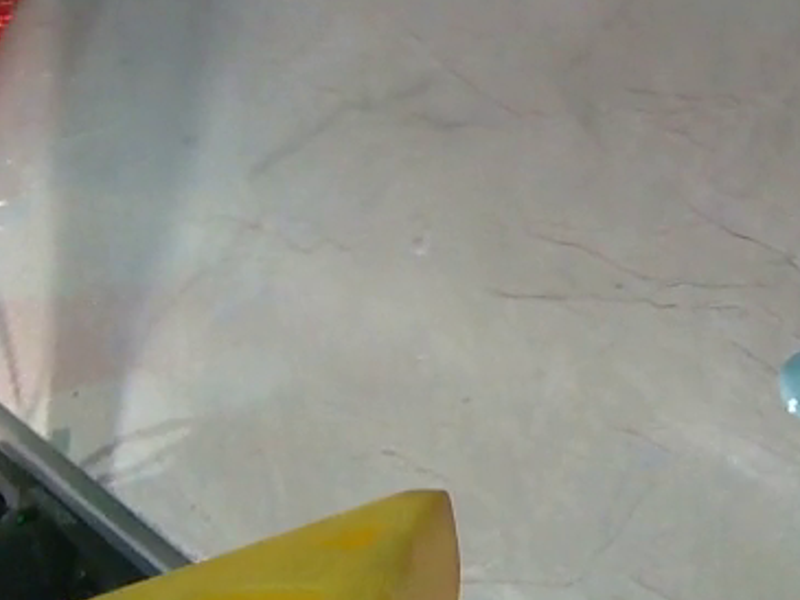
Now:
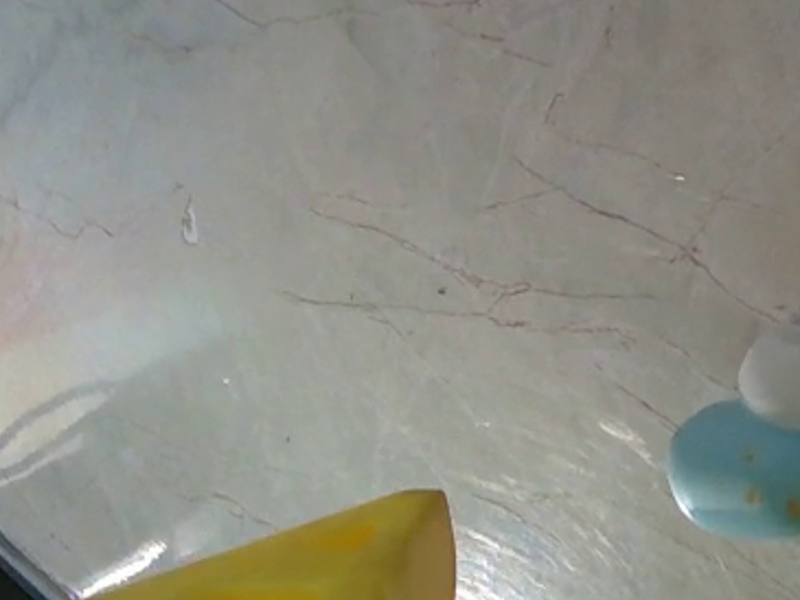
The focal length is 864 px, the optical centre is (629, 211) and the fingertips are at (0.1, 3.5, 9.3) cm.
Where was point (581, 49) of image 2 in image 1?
[737, 143]
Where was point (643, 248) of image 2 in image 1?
[760, 256]
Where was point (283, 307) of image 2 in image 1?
[487, 300]
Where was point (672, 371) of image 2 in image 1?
[770, 332]
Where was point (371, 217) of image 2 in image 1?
[573, 238]
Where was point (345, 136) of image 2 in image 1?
[565, 185]
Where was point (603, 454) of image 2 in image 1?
[717, 390]
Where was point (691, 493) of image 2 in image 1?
[793, 389]
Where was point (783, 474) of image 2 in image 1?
out of view
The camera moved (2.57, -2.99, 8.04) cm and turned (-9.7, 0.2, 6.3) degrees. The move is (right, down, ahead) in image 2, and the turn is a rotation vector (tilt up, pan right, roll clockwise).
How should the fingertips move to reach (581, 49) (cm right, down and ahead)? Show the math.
In image 1: (737, 143)
Lens distortion: small
With the camera's turn undone = (737, 143) rotated by (9.7, -0.2, -6.3) degrees = (721, -19)
Shift in x = 721 - 581 = 140 px
Pixels from centre = 721 - 629 = 92 px
Depth = (focal length × move right - pixels from centre × move ahead) / shift = (864 × 2.57 - 92 × 8.04) / 140 = (2220.48 - 739.68) / 140 = 1480.8 / 140 = 10.6 cm
Right of the camera = (x - centre x) × depth / focal length = (581 - 629) × 10.6 / 864 = -0.6 cm
Down from the camera = (y - centre y) × depth / focal length = (49 - 211) × 10.6 / 864 = -2.0 cm
From the fingertips = (right, down, depth) - fingertips = (-0.6, -2.0, 10.6) - (0.1, 3.5, 9.3) = (-0.7, -5.5, 1.3) cm
If I closed now, would that point be between the fingertips? no
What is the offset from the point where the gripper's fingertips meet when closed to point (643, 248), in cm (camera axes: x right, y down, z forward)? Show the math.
In image 1: (760, 256)
Lens distortion: small
With the camera's turn undone = (760, 256) rotated by (9.7, -0.2, -6.3) degrees = (754, 95)
Shift in y = 95 - 248 = -153 px
Pixels from centre = 95 - 211 = -116 px
Depth = (focal length × move down - pixels from centre × move ahead) / shift = (864 × (-2.99) - (-116) × 8.04) / (-153) = (-2583.36 - (-932.64)) / (-153) = -1650.72 / (-153) = 10.8 cm
Right of the camera = (x - centre x) × depth / focal length = (643 - 629) × 10.8 / 864 = 0.2 cm
Down from the camera = (y - centre y) × depth / focal length = (248 - 211) × 10.8 / 864 = 0.5 cm
From the fingertips = (right, down, depth) - fingertips = (0.2, 0.5, 10.8) - (0.1, 3.5, 9.3) = (0.1, -3.0, 1.5) cm
If I closed now, would that point be between the fingertips? no
